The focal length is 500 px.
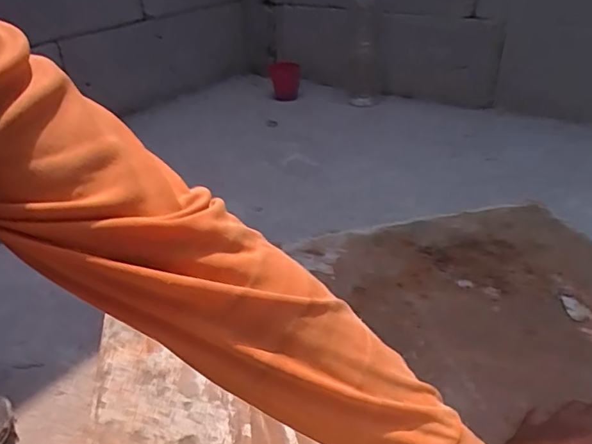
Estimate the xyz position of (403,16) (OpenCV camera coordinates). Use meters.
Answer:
(0.257, -0.491, 1.198)

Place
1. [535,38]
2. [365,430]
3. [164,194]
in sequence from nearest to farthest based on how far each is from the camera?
[164,194] → [365,430] → [535,38]

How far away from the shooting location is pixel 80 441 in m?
0.498

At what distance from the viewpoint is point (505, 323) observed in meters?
0.509

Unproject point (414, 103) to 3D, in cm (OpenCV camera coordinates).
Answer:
(30.9, -30.8, 130.4)

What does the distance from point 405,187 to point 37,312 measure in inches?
25.80

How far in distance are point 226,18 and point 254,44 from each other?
5.94 inches

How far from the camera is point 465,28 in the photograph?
1137 mm

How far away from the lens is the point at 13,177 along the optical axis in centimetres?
21.8

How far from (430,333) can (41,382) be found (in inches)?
17.21

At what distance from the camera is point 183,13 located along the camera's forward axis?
1.263 metres

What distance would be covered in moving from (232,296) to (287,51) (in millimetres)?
1330

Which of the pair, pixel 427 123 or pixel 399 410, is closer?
pixel 399 410

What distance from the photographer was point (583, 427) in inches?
14.26

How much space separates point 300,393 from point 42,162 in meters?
0.176

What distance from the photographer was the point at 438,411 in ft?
0.997

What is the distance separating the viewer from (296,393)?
0.277 metres

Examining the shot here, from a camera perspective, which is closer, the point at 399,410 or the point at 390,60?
the point at 399,410

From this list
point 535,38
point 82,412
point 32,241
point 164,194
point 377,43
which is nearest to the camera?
point 32,241

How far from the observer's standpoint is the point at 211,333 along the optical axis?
26.3 cm

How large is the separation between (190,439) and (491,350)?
29.0 centimetres

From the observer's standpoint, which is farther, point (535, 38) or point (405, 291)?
point (535, 38)

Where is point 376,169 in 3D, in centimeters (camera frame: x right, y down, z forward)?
(16.0, -10.4, 99.7)
